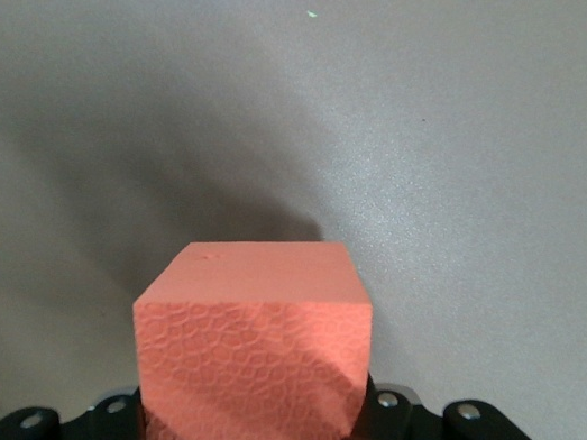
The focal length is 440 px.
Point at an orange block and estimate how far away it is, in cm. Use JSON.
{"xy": [253, 331], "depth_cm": 10.5}
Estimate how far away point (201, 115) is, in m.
0.18
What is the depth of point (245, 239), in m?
0.19
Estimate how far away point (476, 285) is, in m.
0.19
